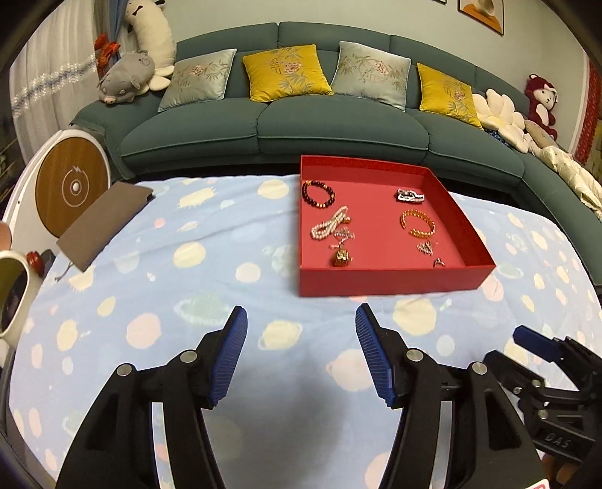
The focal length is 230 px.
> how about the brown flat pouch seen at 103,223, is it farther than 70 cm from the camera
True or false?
False
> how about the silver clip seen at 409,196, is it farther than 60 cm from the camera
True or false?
False
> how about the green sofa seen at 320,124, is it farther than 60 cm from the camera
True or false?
True
